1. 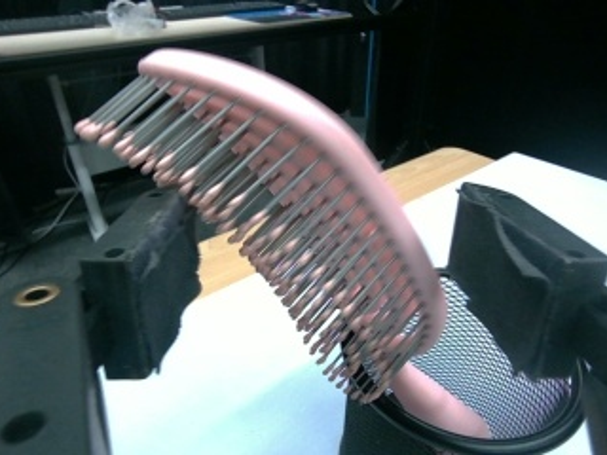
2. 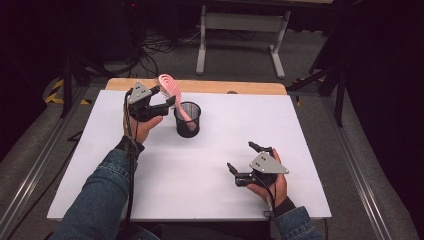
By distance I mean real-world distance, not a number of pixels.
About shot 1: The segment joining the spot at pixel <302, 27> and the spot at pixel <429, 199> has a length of 33.3 inches.
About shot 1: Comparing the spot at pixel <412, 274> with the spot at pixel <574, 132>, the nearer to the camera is the spot at pixel <412, 274>.
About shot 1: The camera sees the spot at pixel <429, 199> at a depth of 18.0 inches.
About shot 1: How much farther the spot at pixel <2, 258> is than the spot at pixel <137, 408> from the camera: 49.0 inches.
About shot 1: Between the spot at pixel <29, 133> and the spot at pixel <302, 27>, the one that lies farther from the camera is the spot at pixel <29, 133>.
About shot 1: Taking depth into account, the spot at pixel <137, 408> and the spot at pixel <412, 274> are 8.6 inches apart.
